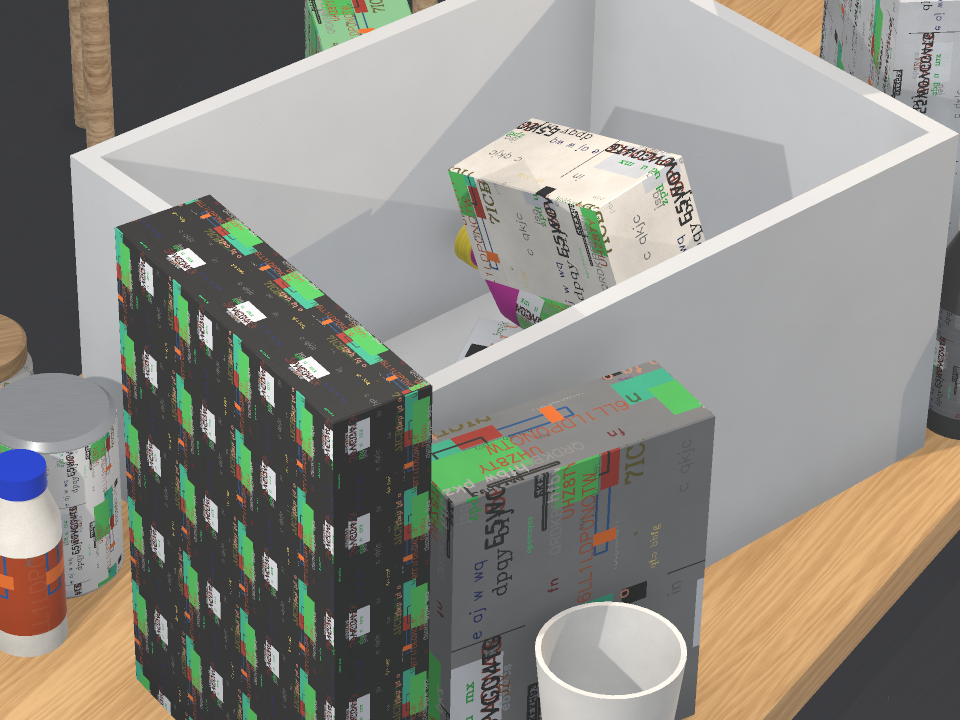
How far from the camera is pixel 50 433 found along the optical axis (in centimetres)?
195.8

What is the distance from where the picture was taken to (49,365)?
11.864ft

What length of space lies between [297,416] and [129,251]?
0.16 metres

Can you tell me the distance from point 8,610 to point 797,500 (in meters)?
0.46

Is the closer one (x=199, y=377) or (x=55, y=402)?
(x=199, y=377)

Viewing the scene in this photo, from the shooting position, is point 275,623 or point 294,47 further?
point 294,47

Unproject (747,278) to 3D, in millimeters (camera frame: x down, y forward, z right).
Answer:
(-44, 1947, 146)

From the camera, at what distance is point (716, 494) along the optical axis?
202.2 centimetres

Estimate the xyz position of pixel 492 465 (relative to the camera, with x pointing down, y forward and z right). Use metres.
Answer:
(0.053, 1.788, 0.006)

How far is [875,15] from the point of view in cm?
210.9

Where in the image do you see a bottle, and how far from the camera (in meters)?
(30,558), 1.934 meters

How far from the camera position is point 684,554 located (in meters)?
1.87

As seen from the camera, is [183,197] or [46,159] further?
[46,159]

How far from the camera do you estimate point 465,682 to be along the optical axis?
1.83 m

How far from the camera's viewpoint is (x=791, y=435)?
80.56 inches

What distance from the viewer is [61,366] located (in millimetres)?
3615

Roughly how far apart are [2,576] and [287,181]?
1.009ft

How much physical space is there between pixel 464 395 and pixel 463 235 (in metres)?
0.38
